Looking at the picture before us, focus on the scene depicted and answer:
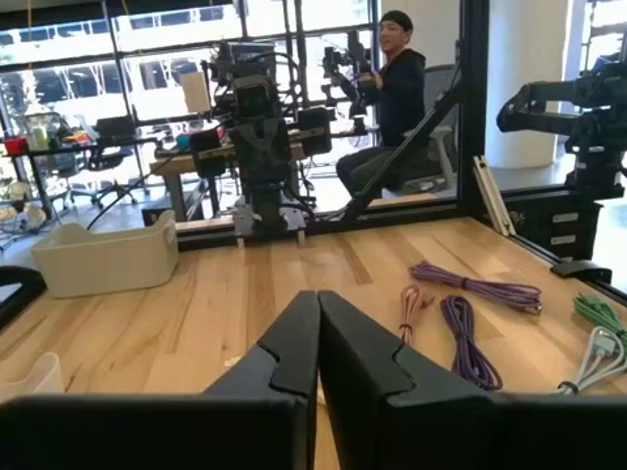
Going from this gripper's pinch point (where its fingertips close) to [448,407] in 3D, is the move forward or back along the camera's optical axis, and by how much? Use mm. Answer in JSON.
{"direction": "back", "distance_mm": 68}

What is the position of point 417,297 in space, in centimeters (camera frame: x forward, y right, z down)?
(49.7, 11.8, 7.2)

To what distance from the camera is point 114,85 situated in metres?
3.70

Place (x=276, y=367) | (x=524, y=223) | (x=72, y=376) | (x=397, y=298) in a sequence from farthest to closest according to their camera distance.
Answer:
(x=524, y=223) > (x=397, y=298) > (x=72, y=376) > (x=276, y=367)

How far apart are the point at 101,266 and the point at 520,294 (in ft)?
1.78

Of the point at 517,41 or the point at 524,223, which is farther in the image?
the point at 517,41

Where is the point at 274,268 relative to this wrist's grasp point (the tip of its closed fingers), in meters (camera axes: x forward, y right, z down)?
(0.534, -0.061, 0.031)

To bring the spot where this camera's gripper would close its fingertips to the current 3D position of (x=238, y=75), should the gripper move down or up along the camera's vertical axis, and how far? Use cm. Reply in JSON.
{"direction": "up", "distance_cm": 23.8}

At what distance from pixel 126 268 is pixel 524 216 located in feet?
2.25

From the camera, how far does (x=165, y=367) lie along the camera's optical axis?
0.42 metres

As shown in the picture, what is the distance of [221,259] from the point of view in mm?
698

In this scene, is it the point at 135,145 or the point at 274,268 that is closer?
the point at 274,268

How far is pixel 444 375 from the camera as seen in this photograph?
0.07 metres

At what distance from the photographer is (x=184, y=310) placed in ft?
1.76

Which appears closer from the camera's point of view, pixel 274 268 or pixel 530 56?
pixel 274 268

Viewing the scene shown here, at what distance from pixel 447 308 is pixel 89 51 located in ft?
14.04

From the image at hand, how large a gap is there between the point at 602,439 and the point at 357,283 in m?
0.53

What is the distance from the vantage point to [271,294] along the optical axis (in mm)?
563

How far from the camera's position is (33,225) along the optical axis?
3.48m

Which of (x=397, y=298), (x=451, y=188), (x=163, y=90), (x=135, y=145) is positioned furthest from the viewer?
(x=163, y=90)

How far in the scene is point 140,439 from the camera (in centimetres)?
3.5

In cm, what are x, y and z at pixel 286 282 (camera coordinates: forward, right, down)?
(59.0, -3.9, 6.7)

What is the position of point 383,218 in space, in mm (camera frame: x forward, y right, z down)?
(771, 123, -29)

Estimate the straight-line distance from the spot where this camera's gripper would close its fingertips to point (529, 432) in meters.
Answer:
0.07

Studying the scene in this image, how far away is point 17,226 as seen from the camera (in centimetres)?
348.5

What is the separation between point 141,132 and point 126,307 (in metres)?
3.32

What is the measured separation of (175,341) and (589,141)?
76.4cm
